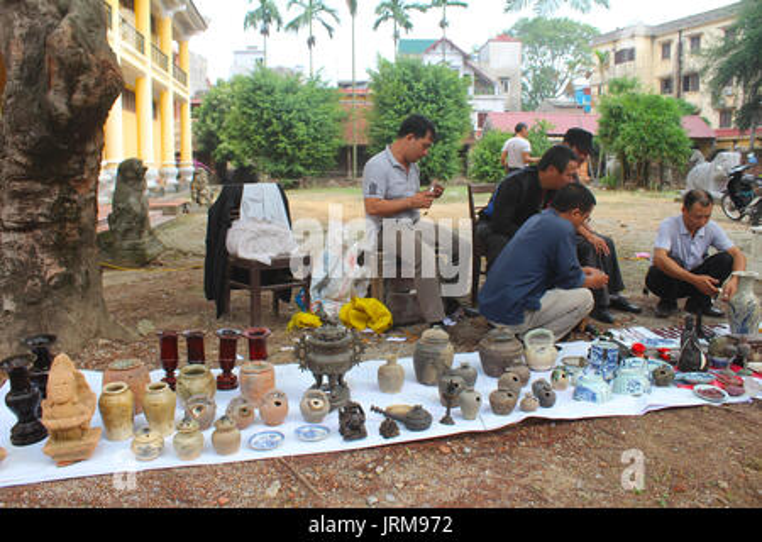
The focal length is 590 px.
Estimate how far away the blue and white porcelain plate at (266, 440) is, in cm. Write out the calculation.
Edges: (247, 442), (284, 438)
Actual span ≈ 16.7 cm
Apparent span = √((284 − 247)² + (442 − 438)²) = 37 px
Depth = focal length × actual span ÷ apparent span = 590 × 16.7 ÷ 37 = 266.3 cm
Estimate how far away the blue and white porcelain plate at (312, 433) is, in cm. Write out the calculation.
Edges: (294, 433), (330, 433)
Actual span ≈ 16.4 cm
Apparent span = 330 − 294 = 36 px
Depth = focal length × actual span ÷ apparent span = 590 × 16.4 ÷ 36 = 268.8 cm
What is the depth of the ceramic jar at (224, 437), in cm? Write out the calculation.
Edges: (226, 415), (226, 455)
Actual span ≈ 17.4 cm
Apparent span = 455 − 415 = 40 px
Depth = focal length × actual span ÷ apparent span = 590 × 17.4 ÷ 40 = 256.6 cm
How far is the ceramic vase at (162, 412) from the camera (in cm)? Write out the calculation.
Edges: (162, 381), (162, 436)
Actual span ≈ 24.8 cm
Apparent span = 436 − 381 = 55 px
Depth = focal length × actual span ÷ apparent span = 590 × 24.8 ÷ 55 = 266.0 cm
